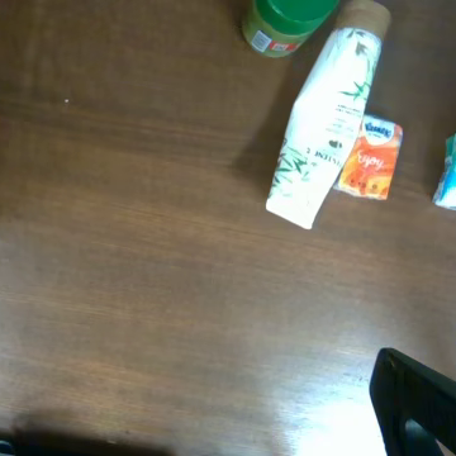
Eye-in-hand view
<question>Estimate how much forward motion is left before the fingertips draw even with the tube near (332, 99).
(A) 69 mm (B) 330 mm (C) 32 mm (D) 151 mm</question>
<answer>(B) 330 mm</answer>
<question>Compared with the jaws, is the tube near (332, 99) on the left or the right?
(A) left (B) right</question>
<answer>(B) right</answer>
<question>Using the camera on my hand, how far up or down is the tube near (332, 99) from where I point in millimetres?</question>
<answer>12 mm up</answer>
